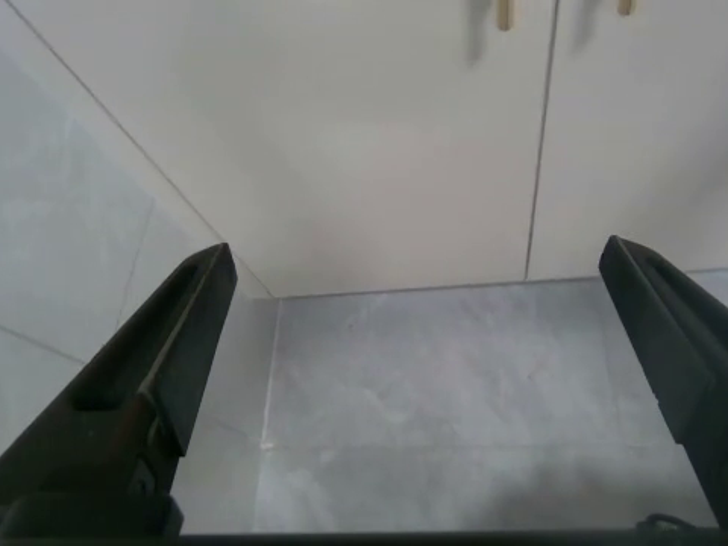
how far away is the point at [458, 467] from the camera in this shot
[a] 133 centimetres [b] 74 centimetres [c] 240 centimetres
b
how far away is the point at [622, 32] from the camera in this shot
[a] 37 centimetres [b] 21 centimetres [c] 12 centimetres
a
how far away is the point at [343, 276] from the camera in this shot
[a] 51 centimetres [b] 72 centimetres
b
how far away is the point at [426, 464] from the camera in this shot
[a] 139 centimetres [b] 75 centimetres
b
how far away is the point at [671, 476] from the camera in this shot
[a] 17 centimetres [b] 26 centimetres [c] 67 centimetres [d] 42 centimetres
c
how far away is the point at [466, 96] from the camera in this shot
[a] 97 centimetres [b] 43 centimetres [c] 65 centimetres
b
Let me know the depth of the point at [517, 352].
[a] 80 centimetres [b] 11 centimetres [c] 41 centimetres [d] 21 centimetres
a
